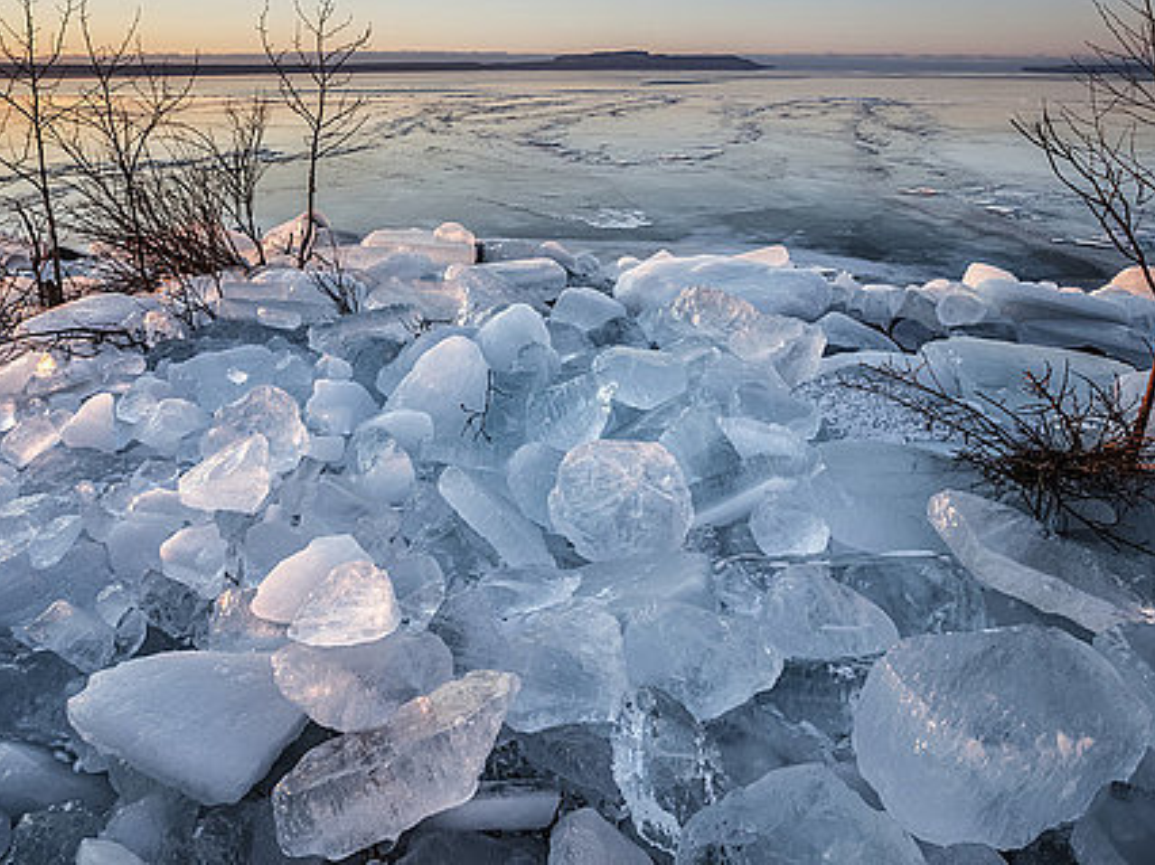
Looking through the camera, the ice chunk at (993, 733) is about 132 centimeters away.
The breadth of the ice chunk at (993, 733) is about 40 centimeters.
